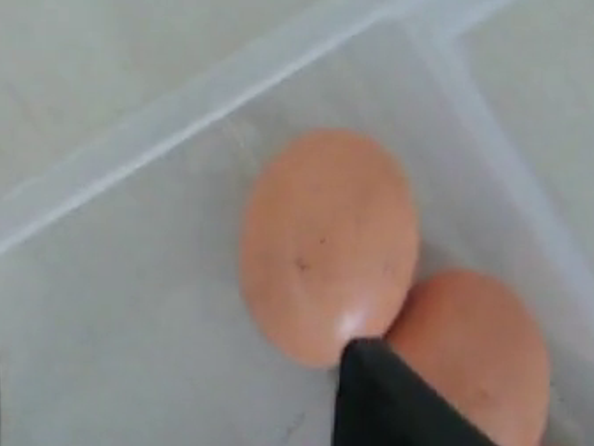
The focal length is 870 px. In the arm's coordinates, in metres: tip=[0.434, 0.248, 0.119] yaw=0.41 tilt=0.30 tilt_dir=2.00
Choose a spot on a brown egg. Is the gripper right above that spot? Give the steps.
Brown egg: at (329, 227)
Spot straight below the gripper: (172, 263)
Offset right in the image ≈ 0.035 m
Offset up in the image ≈ 0.015 m
Image right, in the arm's axes = (cos(yaw), sin(yaw)) = (cos(0.41), sin(0.41)) = (0.917, 0.399)
Image up, in the arm's axes = (-sin(yaw), cos(yaw)) = (-0.399, 0.917)
Move = offset right · image right + offset up · image up = 0.035 · (0.917, 0.399) + 0.015 · (-0.399, 0.917) = (0.026, 0.028) m
New position = tip + move = (0.434, 0.248) + (0.026, 0.028) = (0.460, 0.276) m
Distance to move = √(0.026² + 0.028²) = 0.038 m
Lined up (within 0.02 m)? 0.038 ≥ 0.02, so no
